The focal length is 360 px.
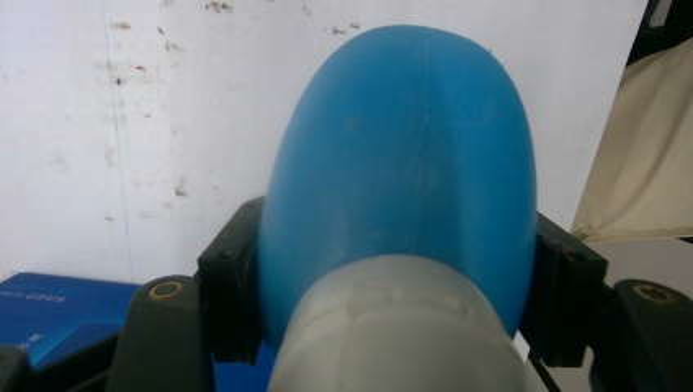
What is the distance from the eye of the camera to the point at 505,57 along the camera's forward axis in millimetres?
206

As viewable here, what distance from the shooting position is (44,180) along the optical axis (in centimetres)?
23.6

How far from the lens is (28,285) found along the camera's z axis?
0.249m

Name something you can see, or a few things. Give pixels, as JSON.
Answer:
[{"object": "grey cap", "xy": [401, 327]}]

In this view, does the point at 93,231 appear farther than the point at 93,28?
Yes

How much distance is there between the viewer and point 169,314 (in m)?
0.063

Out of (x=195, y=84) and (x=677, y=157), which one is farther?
(x=677, y=157)

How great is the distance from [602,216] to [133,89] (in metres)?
0.417

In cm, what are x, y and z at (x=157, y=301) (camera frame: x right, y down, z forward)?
(-3.5, 2.0, 6.6)

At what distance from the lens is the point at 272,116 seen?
0.219 m

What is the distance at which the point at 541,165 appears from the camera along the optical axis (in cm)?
22.6

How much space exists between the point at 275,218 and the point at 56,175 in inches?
9.53

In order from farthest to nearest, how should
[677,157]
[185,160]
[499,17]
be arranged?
[677,157] → [185,160] → [499,17]

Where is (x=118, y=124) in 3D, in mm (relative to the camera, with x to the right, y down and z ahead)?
(-144, -46, 223)

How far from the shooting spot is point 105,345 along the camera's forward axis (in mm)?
66

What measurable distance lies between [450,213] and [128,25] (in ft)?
0.747

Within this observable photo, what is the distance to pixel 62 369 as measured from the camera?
0.061m

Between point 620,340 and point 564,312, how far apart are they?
0.011 m
